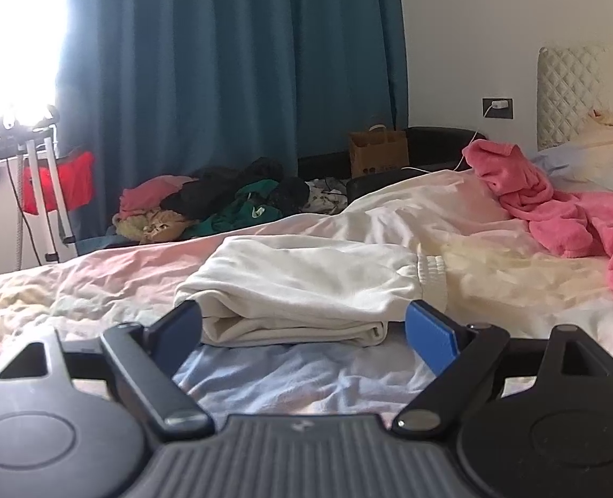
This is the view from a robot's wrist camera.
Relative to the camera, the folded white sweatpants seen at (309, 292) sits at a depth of 0.541 metres.
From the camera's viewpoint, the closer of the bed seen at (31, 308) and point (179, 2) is the bed seen at (31, 308).
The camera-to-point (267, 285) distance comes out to 0.555 metres.
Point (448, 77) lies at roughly 1.704 metres from the camera.
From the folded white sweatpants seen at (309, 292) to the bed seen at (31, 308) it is 0.516 metres.
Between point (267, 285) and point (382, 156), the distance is 1.290 metres.
